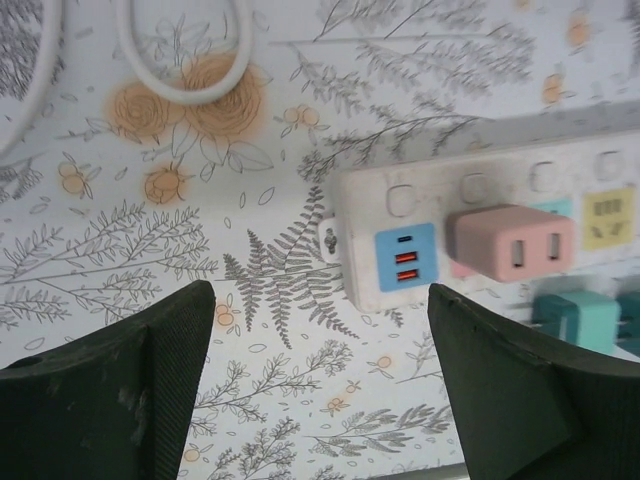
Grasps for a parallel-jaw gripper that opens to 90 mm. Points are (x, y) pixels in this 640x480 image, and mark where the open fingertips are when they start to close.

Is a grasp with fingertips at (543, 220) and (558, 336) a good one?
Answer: No

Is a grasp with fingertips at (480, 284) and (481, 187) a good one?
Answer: Yes

